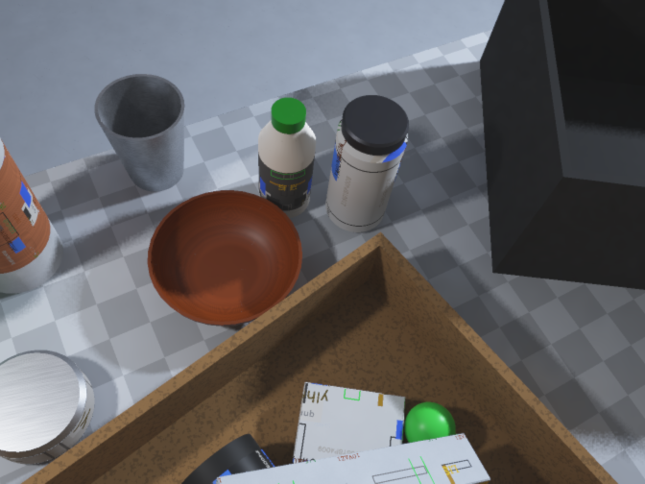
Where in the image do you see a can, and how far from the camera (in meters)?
[32,407], 0.482 meters

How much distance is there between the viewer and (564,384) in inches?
22.12

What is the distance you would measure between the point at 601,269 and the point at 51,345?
0.518 meters

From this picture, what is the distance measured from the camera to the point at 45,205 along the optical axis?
2.001ft

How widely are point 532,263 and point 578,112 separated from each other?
0.817ft

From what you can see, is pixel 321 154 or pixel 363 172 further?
pixel 321 154

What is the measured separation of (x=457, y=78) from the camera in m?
0.742

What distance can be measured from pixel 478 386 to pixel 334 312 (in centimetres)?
14.7

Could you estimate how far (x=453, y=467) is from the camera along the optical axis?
453 millimetres

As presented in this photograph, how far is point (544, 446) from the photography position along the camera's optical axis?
48.8 centimetres

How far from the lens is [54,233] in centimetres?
56.4

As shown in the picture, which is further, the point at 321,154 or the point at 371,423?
the point at 321,154

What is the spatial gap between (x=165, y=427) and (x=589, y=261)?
41.7cm

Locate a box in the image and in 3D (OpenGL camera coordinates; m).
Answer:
(346,422), at (0.019, -0.148, -0.500)

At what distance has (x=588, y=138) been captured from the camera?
0.709 metres

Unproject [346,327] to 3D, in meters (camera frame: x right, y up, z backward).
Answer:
(0.023, -0.080, -0.569)

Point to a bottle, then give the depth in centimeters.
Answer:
(286, 157), 54.0 centimeters

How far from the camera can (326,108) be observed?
0.701 meters

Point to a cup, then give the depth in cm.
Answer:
(145, 117), 61.3 cm

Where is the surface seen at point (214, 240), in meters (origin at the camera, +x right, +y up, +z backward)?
(-0.106, 0.001, -0.601)

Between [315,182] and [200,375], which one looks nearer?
[200,375]
